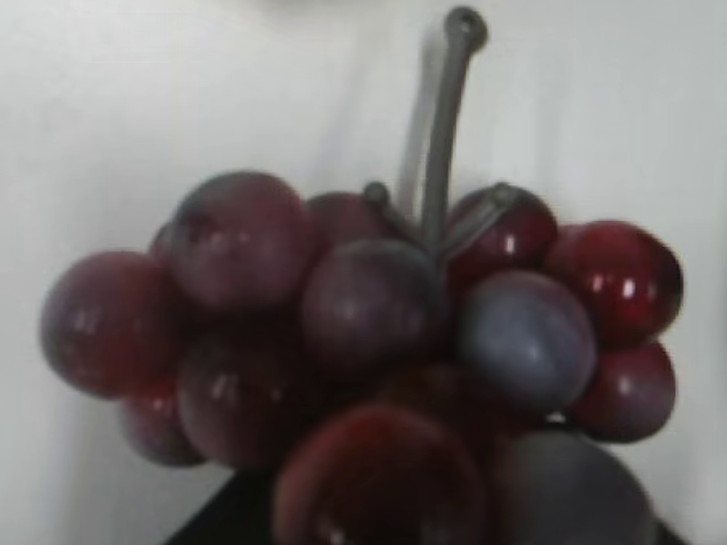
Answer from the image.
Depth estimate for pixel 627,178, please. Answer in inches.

Around 5.2in

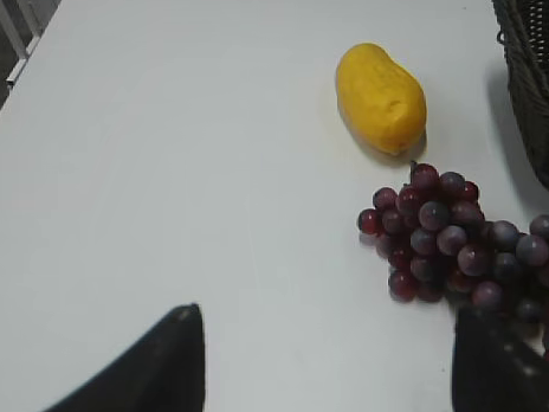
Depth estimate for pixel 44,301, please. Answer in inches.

Around 16.0in

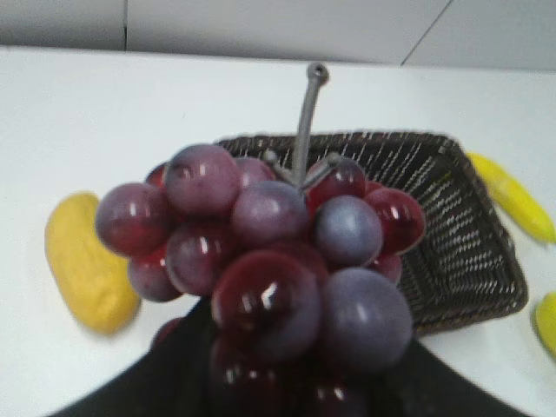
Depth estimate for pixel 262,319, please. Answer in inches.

Around 2.8in

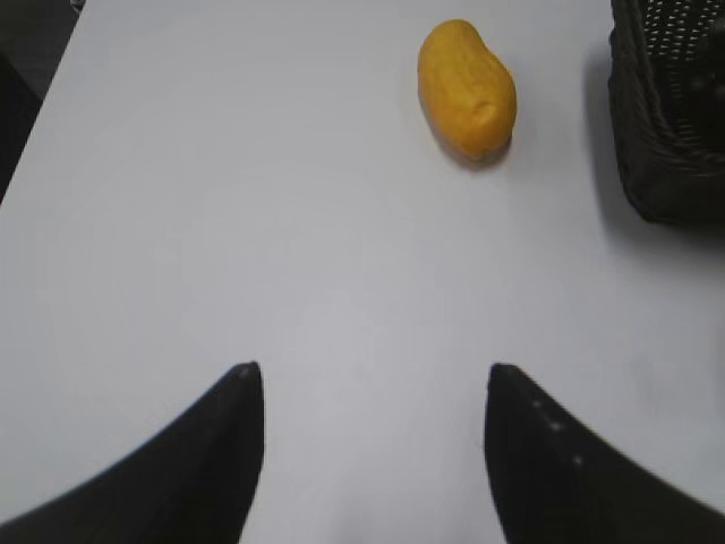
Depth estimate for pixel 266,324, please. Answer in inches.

Around 14.5in

